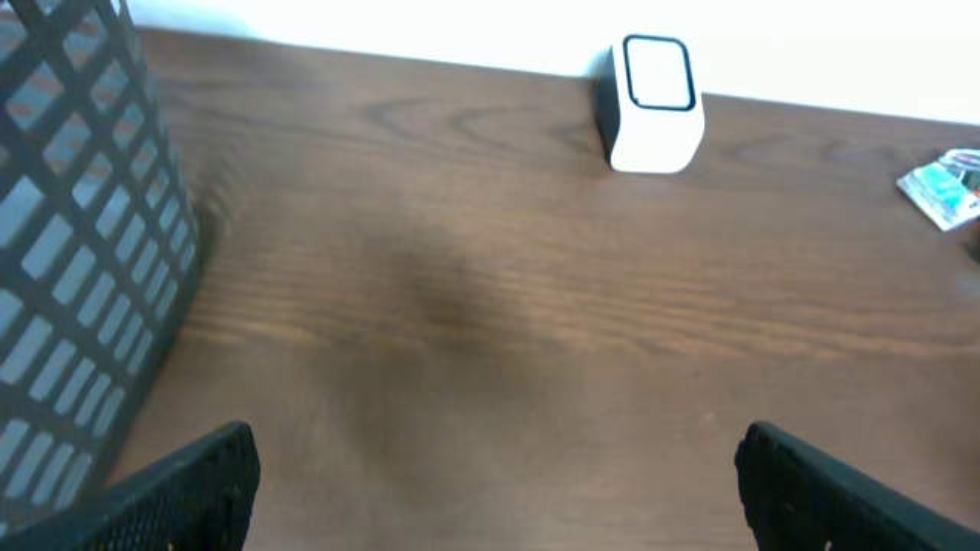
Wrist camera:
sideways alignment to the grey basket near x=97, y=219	Left 0.183 m.
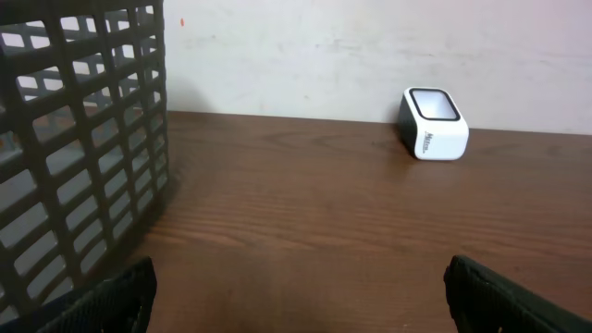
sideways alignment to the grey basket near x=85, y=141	Left 0.140 m.
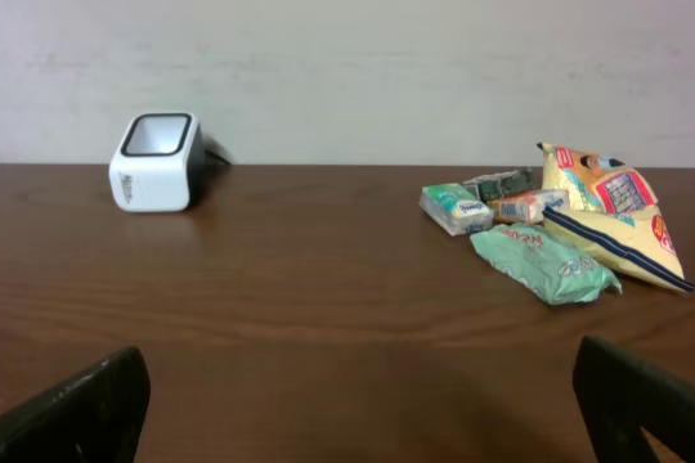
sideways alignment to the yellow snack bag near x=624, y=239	Right 0.228 m.
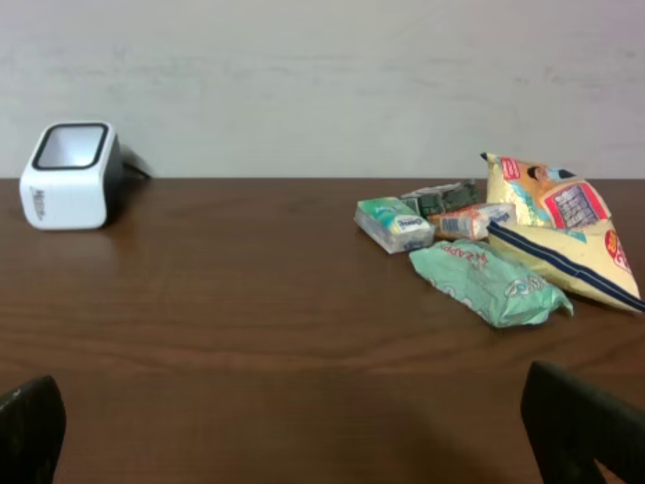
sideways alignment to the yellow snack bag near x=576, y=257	Right 0.228 m.
